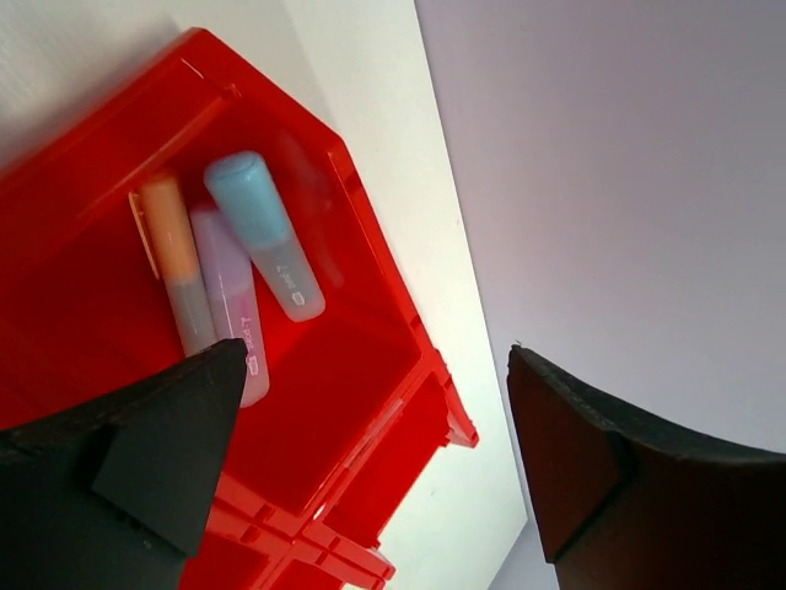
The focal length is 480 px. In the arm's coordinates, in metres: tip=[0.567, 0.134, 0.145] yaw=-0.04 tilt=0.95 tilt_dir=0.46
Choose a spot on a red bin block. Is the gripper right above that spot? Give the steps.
Red bin block: pixel (326, 455)
Going straight down, the gripper lands at: (199, 269)
Gap right in the image ≈ 0.024 m
Gap up in the image ≈ -0.097 m
Image right, in the arm's axes = (cos(yaw), sin(yaw)) = (cos(-0.04), sin(-0.04)) = (0.999, -0.040)
Image up, in the arm's axes = (-sin(yaw), cos(yaw)) = (0.040, 0.999)
Move = gap right × image right + gap up × image up = 0.024 × (0.999, -0.040) + (-0.097) × (0.040, 0.999) = (0.020, -0.098) m
Target = tip + move = (0.567, 0.134) + (0.020, -0.098) = (0.587, 0.036) m
Length of the move = √(0.020² + (-0.098)²) = 0.100 m
Lined up (within 0.02 m)? 0.100 ≥ 0.02, so no
